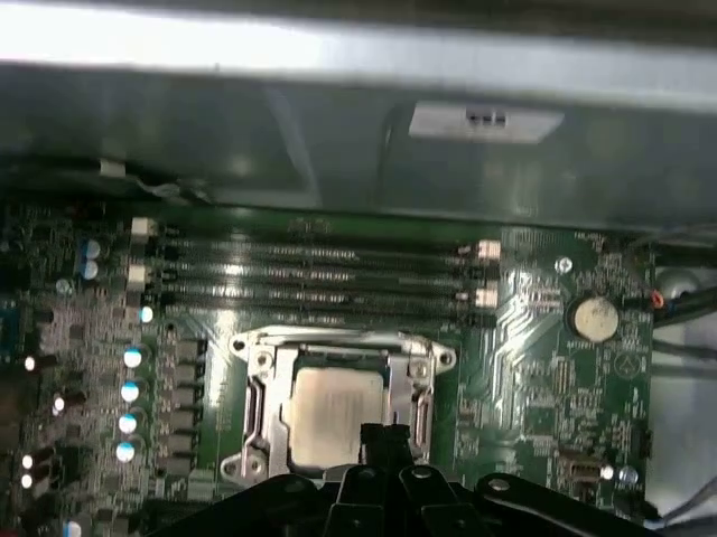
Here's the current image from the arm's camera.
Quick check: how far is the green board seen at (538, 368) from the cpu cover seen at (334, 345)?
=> 3.7 inches
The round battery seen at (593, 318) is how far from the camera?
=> 7.8 inches
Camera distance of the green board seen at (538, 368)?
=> 8.0 inches
